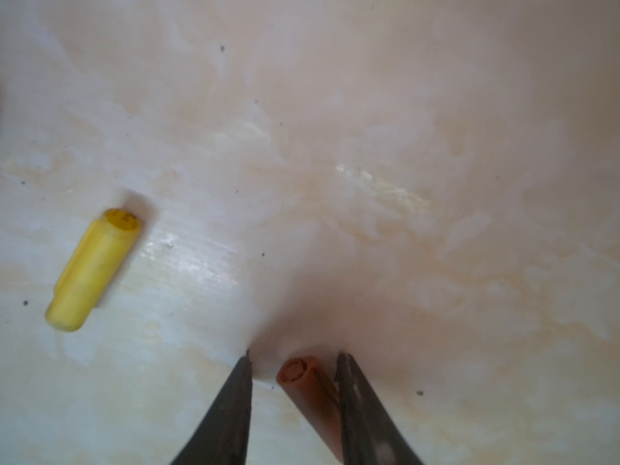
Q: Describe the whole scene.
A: The view looks down on a pale, mottled surface with small dark specks. A short yellow cylinder lies on the left, and a brown stick-like object is at the bottom between two dark gripper fingers. Most of the rest of the surface is bare.
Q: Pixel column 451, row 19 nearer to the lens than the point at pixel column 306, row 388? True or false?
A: True.
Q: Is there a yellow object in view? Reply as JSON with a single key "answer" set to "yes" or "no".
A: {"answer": "yes"}
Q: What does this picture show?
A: A gripper's two dark fingers are on either side of a brown stick-like object, with a short yellow cylinder lying nearby on a pale, speckled surface.
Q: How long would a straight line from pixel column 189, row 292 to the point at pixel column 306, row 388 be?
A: 5.0 centimetres.
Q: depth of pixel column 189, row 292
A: 8.9 centimetres.
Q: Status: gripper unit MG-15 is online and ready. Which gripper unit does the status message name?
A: MG-15
